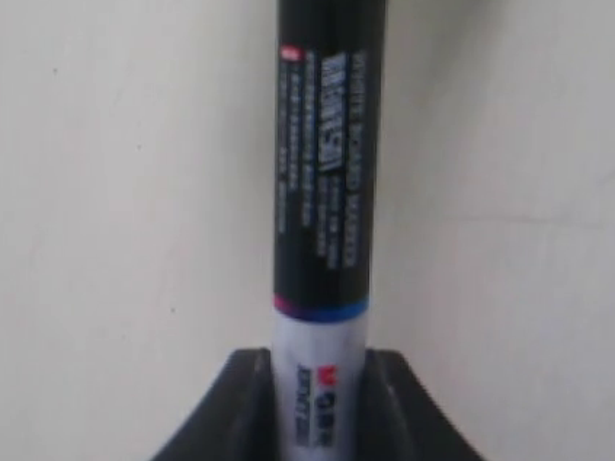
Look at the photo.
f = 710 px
> camera to the marker at <326, 115> distance pls
A rough figure will do.
9 centimetres
> Is it the case that the spot at pixel <79, 144> is closer to the camera than the spot at pixel <291, 310>?
No
> Report the depth value at the spot at pixel <288, 34>. A rough figure will do.
9 centimetres
